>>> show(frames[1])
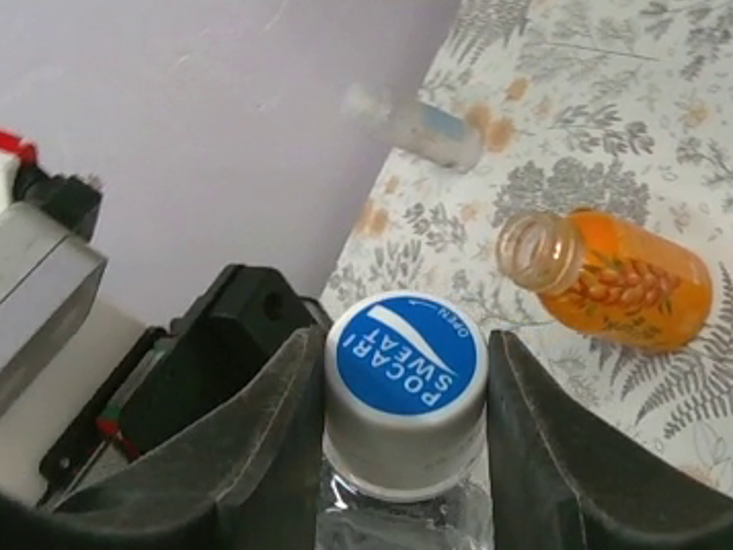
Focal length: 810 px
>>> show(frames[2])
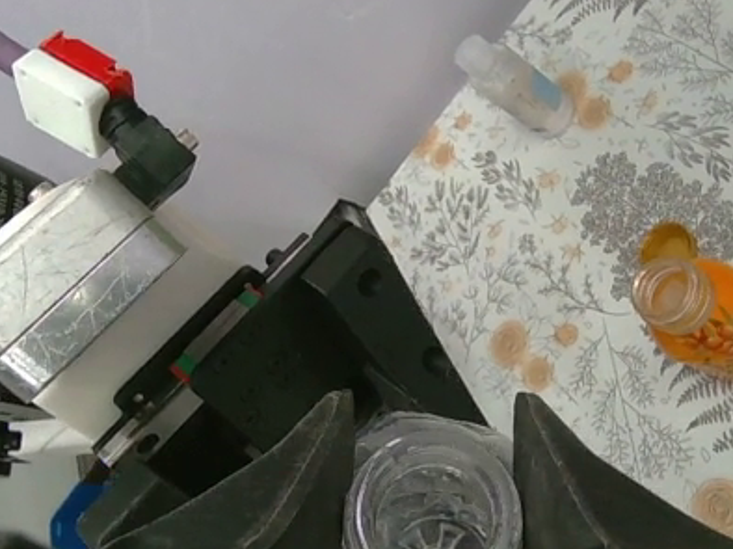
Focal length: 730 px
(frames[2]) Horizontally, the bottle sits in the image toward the right.
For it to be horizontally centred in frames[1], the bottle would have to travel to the left.
